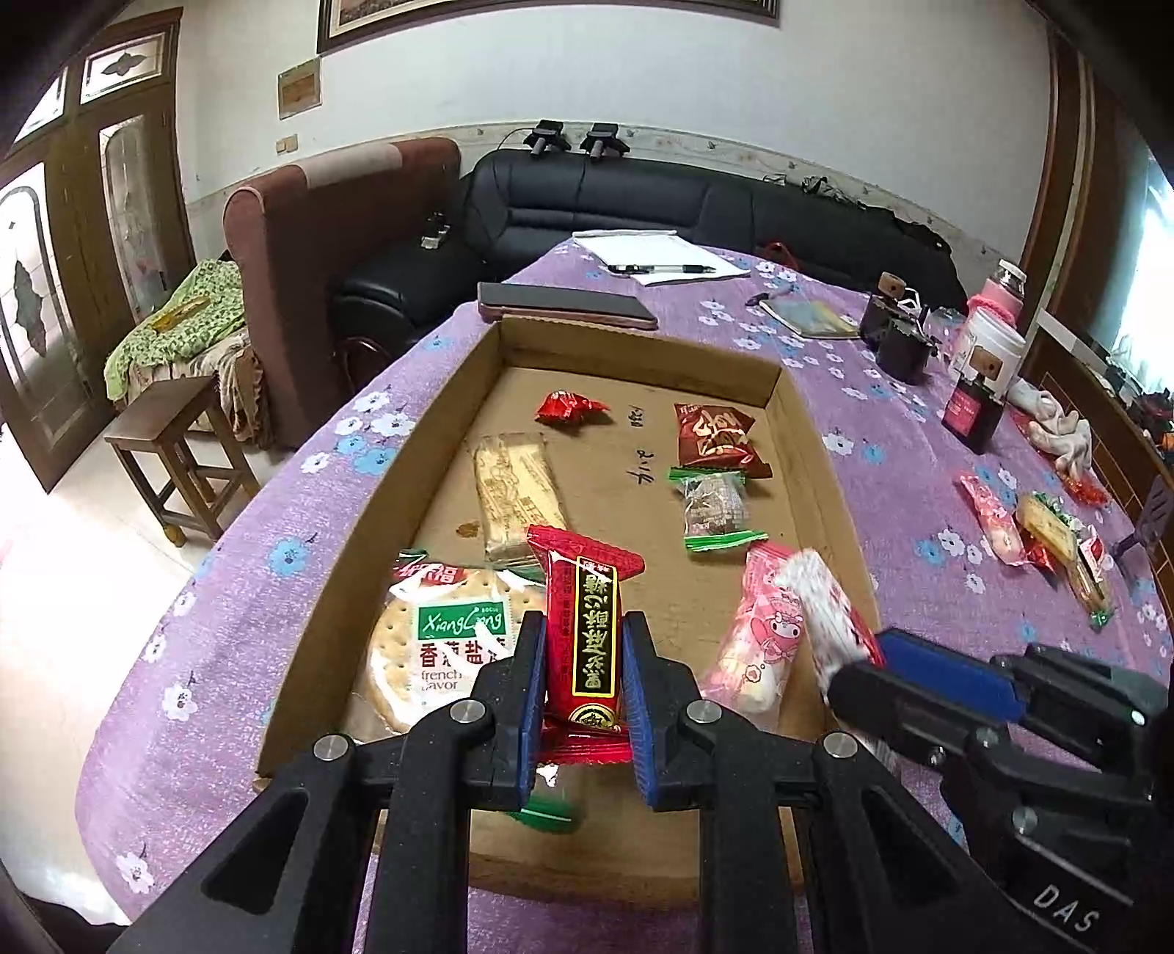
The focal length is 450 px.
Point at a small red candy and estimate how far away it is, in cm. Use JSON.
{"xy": [568, 406], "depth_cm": 25.8}
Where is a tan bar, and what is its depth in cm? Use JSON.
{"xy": [515, 492], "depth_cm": 21.2}
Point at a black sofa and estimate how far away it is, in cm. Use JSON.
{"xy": [661, 197], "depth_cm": 117.5}
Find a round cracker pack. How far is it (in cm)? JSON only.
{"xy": [431, 646], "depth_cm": 14.9}
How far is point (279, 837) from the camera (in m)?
0.045
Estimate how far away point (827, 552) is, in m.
0.195
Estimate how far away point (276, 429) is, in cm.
124.8
